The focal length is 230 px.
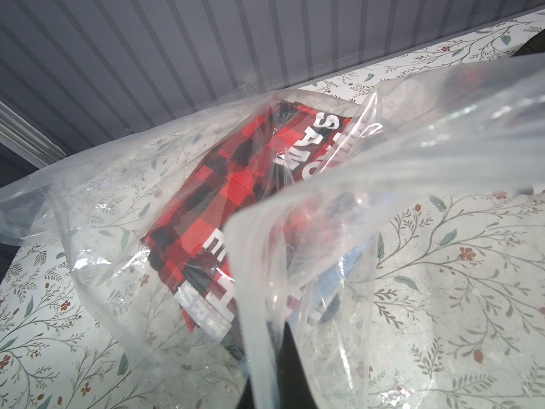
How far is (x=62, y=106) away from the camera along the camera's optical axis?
1.569 ft

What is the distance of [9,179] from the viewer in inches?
18.57

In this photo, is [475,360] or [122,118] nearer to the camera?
[475,360]

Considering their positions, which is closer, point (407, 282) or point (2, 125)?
point (407, 282)

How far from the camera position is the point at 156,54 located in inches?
16.97

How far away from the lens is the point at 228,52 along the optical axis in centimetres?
44.5

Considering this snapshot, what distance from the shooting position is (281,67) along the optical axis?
48.1cm

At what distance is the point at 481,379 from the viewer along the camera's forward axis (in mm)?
199

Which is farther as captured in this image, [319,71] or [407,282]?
[319,71]

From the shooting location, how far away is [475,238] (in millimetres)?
256

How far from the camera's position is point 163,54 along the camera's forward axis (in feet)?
1.423

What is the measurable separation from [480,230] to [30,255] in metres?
0.696

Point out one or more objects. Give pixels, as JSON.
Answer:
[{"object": "vacuum bag", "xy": [408, 141]}]

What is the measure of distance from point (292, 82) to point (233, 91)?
0.133 m

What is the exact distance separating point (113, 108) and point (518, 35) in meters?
0.796

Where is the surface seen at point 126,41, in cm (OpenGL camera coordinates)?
(-25.9, 27.1, -41.0)

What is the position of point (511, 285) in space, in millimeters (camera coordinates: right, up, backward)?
(240, -76, -227)

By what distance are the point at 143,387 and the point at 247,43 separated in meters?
0.522
